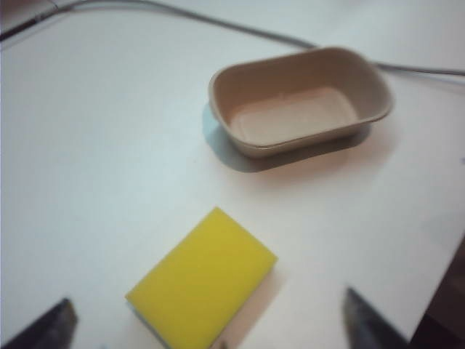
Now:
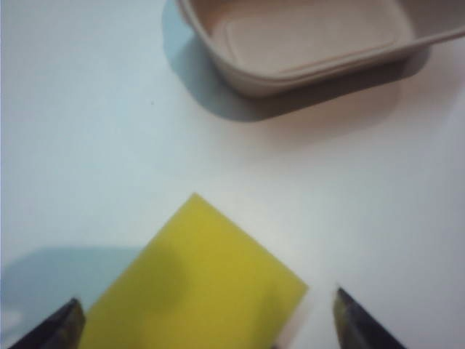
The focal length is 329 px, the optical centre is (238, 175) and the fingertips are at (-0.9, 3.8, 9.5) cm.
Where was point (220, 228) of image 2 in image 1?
[228, 225]
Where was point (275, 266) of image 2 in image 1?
[258, 245]
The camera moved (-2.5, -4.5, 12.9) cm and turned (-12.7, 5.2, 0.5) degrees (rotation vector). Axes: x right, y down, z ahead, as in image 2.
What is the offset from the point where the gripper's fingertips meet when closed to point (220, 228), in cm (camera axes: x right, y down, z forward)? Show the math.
Same point in image 1: (228, 225)
Lens distortion: small
With the camera's turn undone = (228, 225) rotated by (12.7, -5.2, -0.5) degrees = (198, 152)
Disparity in y = 152 − 228 = -76 px
Pixels from centre = 152 − 175 = -23 px
Depth = (focal length × move down − pixels from centre × move ahead) / disparity = (329 × (-4.5) − (-23) × 12.9) / (-76) = (-1480.5 − (-296.7)) / (-76) = -1183.8 / (-76) = 15.6 cm
Right of the camera = (x − centre x) × depth / focal length = (220 − 238) × 15.6 / 329 = -0.9 cm
Down from the camera = (y − centre y) × depth / focal length = (228 − 175) × 15.6 / 329 = 2.5 cm
From the fingertips = (right, down, depth) − fingertips = (-0.9, 2.5, 15.6) − (-0.9, 3.8, 9.5) = (0.0, -1.3, 6.1) cm
If I closed now, would that point be between the fingertips? no
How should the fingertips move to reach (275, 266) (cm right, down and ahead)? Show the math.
Same point in image 1: (258, 245)
Lens distortion: small
With the camera's turn undone = (258, 245) rotated by (12.7, -5.2, -0.5) degrees = (228, 171)
Disparity in y = 171 − 266 = -95 px
Pixels from centre = 171 − 175 = -4 px
Depth = (focal length × move down − pixels from centre × move ahead) / disparity = (329 × (-4.5) − (-4) × 12.9) / (-95) = (-1480.5 − (-51.6)) / (-95) = -1428.9 / (-95) = 15.0 cm
Right of the camera = (x − centre x) × depth / focal length = (275 − 238) × 15.0 / 329 = 1.7 cm
Down from the camera = (y − centre y) × depth / focal length = (266 − 175) × 15.0 / 329 = 4.1 cm
From the fingertips = (right, down, depth) − fingertips = (1.7, 4.1, 15.0) − (-0.9, 3.8, 9.5) = (2.6, 0.3, 5.5) cm
If I closed now, would that point be between the fingertips? no
